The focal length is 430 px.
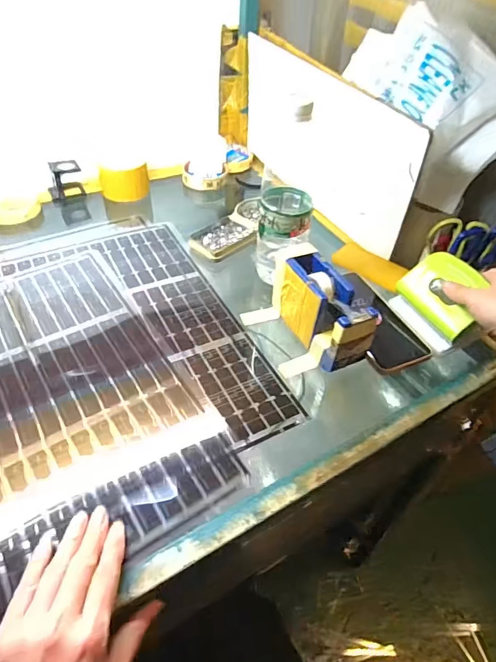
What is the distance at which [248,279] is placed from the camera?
663 mm

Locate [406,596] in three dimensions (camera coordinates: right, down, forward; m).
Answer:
(0.387, 0.649, 1.038)

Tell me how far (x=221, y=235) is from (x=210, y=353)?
0.236 meters

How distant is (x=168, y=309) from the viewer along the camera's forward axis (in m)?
0.525

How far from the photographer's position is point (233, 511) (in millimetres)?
360

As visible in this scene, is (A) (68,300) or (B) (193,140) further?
(B) (193,140)

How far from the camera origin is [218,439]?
40.2 centimetres

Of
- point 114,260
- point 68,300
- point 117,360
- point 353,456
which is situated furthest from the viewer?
point 114,260

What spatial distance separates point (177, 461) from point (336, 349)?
0.626ft

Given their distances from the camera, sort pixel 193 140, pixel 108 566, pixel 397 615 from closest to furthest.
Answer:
pixel 108 566, pixel 193 140, pixel 397 615

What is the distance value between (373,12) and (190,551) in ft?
2.694

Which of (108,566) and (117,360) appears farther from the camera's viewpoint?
(117,360)

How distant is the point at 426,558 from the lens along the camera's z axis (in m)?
1.092

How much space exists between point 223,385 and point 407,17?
0.519m

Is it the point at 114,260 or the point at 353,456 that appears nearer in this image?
the point at 353,456

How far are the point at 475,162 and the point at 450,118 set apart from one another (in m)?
0.062

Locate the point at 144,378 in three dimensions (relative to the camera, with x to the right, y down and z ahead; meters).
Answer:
(-0.109, 0.050, 0.446)

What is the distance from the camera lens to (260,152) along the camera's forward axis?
830 millimetres

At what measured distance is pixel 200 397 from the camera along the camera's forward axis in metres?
0.436

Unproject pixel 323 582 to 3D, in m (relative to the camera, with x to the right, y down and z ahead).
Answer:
(0.187, 0.621, 1.049)

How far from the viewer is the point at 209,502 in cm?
36.2

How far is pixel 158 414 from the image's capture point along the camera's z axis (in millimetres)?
418

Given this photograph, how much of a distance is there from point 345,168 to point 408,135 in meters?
0.133
